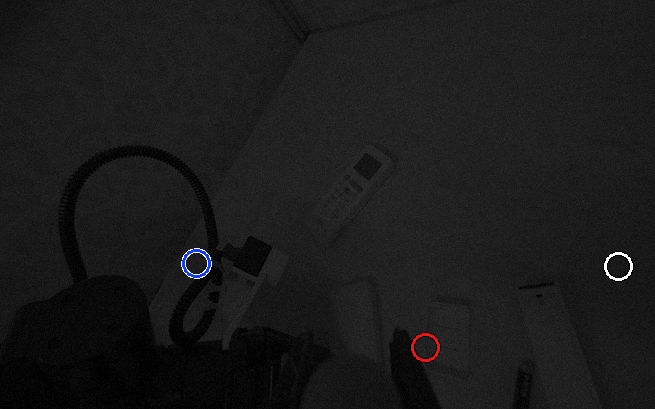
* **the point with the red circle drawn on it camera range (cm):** 27
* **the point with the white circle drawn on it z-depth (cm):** 21
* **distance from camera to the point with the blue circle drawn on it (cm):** 55
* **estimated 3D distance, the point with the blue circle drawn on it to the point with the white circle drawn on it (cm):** 57
